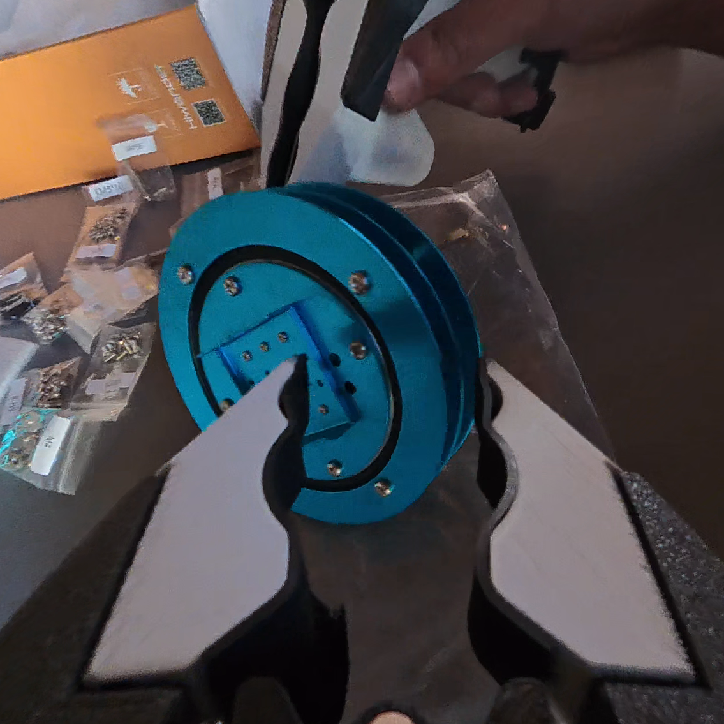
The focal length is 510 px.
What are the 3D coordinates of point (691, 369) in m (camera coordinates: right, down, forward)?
(0.141, 0.004, 0.208)

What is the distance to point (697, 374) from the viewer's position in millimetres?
206

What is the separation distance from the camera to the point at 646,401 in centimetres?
20.6

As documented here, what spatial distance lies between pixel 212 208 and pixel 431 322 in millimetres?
78

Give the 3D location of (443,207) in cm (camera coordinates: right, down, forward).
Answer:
(4.8, -8.6, 30.0)

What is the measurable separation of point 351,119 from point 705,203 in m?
0.186

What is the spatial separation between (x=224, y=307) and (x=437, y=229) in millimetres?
154

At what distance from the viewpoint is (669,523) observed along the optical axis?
0.252ft

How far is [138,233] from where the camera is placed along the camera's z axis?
1.206ft

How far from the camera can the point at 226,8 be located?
347 mm

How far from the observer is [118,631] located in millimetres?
65

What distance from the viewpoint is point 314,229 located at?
0.149 meters

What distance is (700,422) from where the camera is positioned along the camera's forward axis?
19.4cm

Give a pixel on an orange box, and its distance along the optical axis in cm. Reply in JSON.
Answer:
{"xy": [38, 117], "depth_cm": 37.4}
